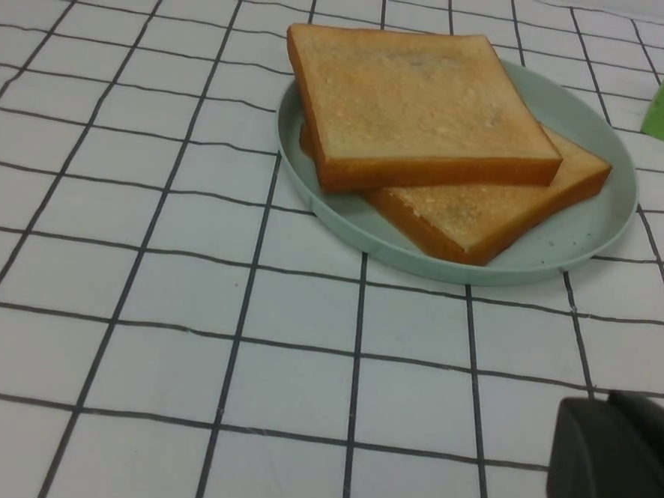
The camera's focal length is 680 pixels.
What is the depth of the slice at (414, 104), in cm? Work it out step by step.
True size ≈ 11.5 cm
Edge pixels: (303, 108), (522, 101)
Size in pixels = √((522 - 303)² + (108 - 101)²) = 219 px
Distance = focal length · true size / size in pixels = 680 · 11.5 / 219 = 35.7 cm
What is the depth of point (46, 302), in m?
0.264
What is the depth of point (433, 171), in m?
0.310
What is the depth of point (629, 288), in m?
0.320
